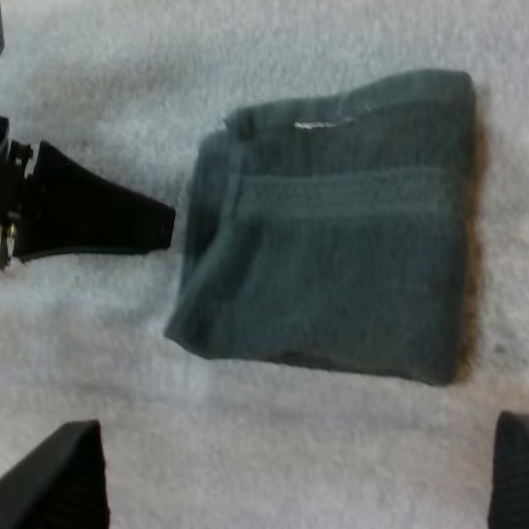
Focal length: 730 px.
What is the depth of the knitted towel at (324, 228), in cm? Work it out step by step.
True size ~ 14.3 cm
Edge pixels: (309, 365), (340, 95)
Size in the image = sqrt((340 - 309)**2 + (365 - 95)**2) = 272 px
Distance from the camera = focal length * true size / size in the image = 730 * 14.3 / 272 = 38.4 cm
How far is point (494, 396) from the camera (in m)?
0.339
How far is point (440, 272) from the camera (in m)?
0.336
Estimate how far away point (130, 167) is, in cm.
46.5
